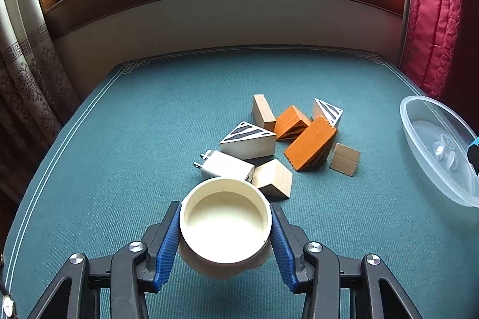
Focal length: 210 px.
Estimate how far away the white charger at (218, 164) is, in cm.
21.0
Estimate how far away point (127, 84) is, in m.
0.398
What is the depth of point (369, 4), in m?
0.344
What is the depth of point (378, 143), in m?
0.220
